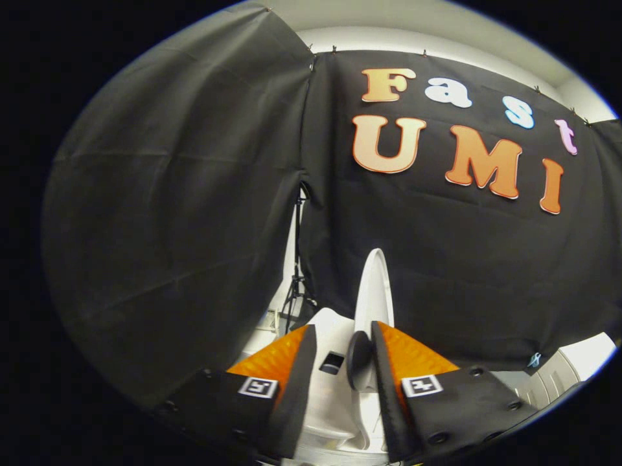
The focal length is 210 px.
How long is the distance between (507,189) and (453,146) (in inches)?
15.29

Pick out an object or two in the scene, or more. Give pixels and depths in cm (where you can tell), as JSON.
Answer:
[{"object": "thin tripod stand", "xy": [295, 285], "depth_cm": 153.0}, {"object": "white toilet lid", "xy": [374, 288]}, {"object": "dark round bumper", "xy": [359, 359]}]

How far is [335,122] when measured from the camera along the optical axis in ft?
3.583

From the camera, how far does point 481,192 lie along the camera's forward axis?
0.760 meters

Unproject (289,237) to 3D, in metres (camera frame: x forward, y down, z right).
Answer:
(1.369, 0.036, -0.144)

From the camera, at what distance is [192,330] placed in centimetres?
69.8

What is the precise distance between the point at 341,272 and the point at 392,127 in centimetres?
106.1

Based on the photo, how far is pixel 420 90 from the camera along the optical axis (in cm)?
77.9

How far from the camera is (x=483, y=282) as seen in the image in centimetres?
81.7

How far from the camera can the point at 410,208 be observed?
0.980m

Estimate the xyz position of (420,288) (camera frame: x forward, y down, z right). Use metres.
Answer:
(1.026, 0.369, 0.606)

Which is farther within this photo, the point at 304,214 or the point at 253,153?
the point at 304,214

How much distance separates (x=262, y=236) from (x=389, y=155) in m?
0.826

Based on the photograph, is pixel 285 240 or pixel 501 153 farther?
pixel 285 240

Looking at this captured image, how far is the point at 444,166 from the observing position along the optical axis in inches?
32.99

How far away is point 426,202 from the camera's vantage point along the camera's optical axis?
92.8 centimetres

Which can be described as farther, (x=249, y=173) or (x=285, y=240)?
(x=285, y=240)

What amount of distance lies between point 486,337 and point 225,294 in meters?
1.589
